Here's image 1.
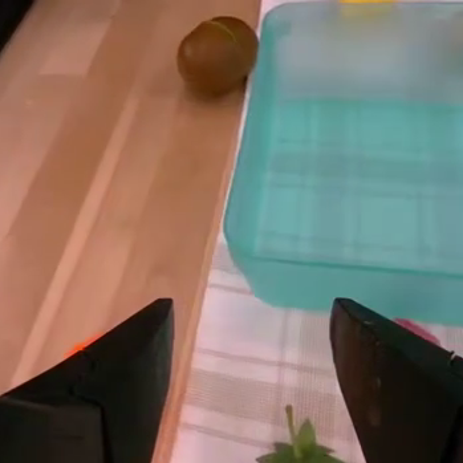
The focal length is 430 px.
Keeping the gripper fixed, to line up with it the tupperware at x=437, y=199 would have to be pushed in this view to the left.
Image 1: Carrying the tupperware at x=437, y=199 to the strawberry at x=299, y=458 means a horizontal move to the left in the frame.
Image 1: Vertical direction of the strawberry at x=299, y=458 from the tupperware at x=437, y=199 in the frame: down
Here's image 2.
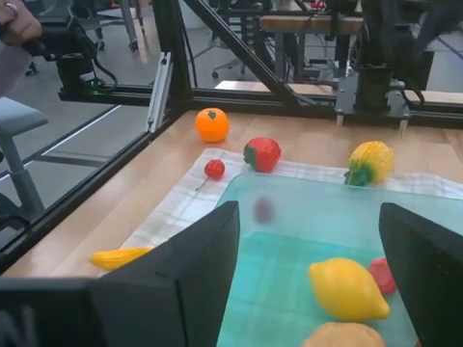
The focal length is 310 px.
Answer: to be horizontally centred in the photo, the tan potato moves left.
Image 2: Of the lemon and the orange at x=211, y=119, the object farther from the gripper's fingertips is the orange.
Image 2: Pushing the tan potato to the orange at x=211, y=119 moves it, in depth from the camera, farther
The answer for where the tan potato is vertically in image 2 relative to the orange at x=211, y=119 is down.
